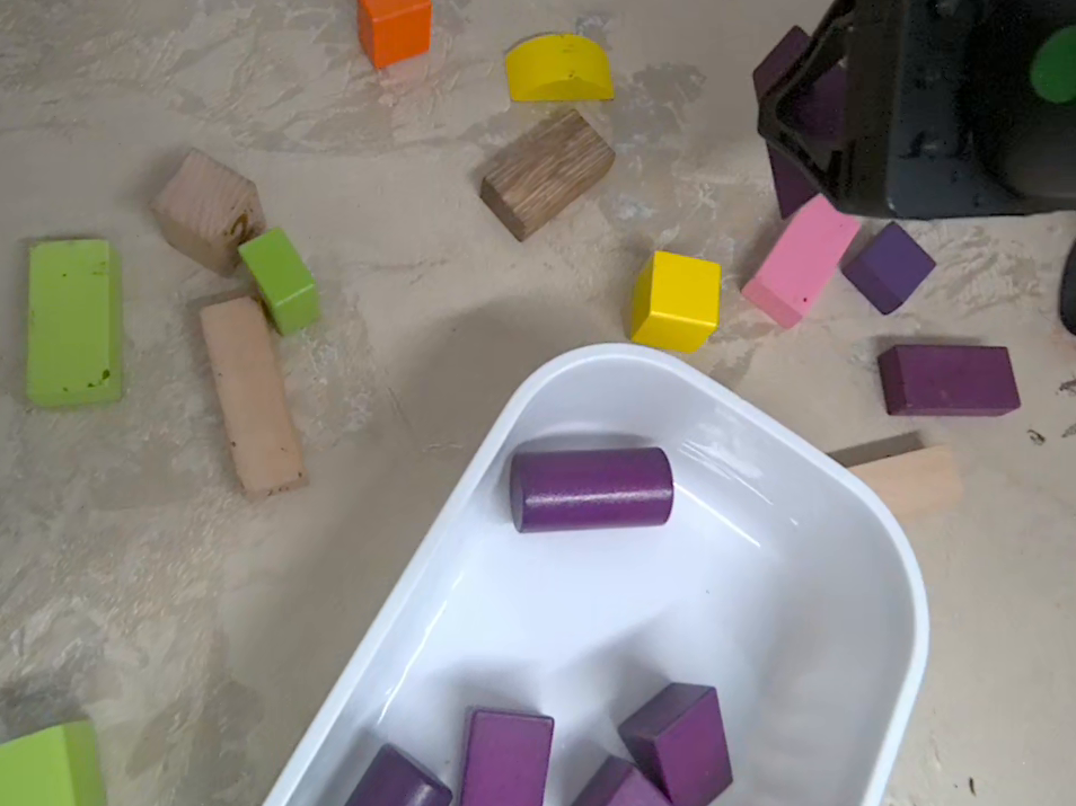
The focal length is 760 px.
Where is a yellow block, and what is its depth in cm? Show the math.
Location: (679, 284)
Opposite edges: (634, 294), (718, 311)
Size in the image = √((718 − 634)² + (311 − 294)²) = 86 px
Actual size ≈ 3.5 cm
Depth = focal length × actual size ÷ size in the image = 760 × 3.5 ÷ 86 = 30.9 cm
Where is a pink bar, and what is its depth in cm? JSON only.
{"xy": [799, 269], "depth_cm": 34.6}
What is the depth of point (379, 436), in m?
0.308
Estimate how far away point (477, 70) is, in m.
0.365
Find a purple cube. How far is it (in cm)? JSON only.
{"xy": [505, 740], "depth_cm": 25.8}
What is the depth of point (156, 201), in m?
0.293
